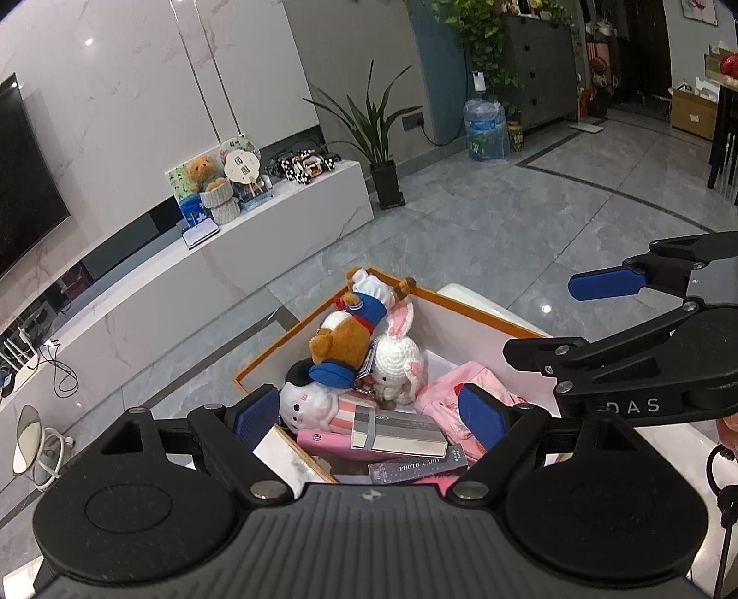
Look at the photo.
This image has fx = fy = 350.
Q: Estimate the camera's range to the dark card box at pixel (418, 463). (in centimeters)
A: Approx. 28.0 centimeters.
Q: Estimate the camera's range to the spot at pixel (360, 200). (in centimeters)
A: Approx. 155.1 centimeters.
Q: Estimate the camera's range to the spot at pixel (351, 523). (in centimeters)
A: Approx. 5.2 centimeters.
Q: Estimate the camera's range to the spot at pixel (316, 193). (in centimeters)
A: Approx. 139.3 centimeters.
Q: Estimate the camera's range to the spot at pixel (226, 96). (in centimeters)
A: Approx. 118.4 centimeters.
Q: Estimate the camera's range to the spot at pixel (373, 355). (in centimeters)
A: Approx. 33.9 centimeters.
